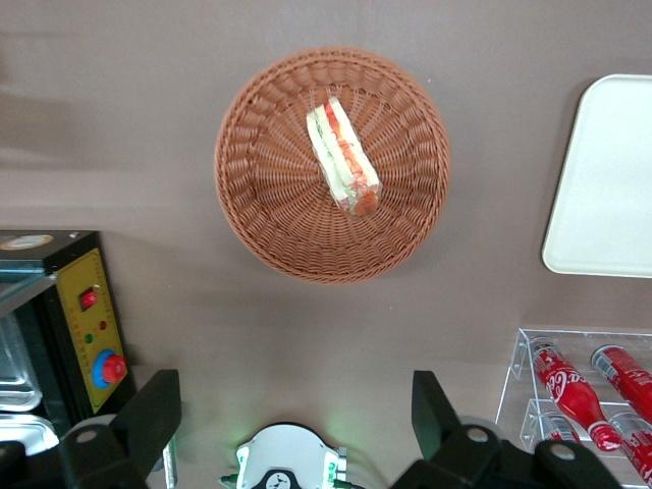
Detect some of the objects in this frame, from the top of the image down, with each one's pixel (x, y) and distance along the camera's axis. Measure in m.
- wrapped sandwich: [355, 185], 0.418 m
- brown wicker basket: [273, 193], 0.545 m
- white tray: [600, 223], 0.550 m
- red soda bottle: [634, 384], 0.549 m
- red soda bottle: [572, 393], 0.516 m
- clear plastic bin: [525, 398], 0.666 m
- red soda bottle: [555, 426], 0.550 m

